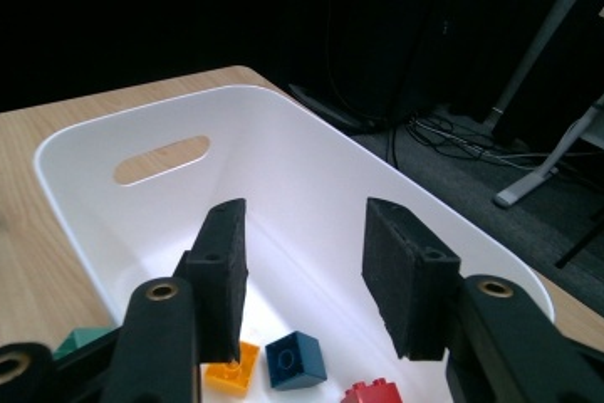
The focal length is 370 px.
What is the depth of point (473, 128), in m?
2.061
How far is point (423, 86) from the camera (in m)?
1.744
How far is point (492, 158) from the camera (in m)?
1.868
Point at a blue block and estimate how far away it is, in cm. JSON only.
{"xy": [296, 365], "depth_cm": 25.9}
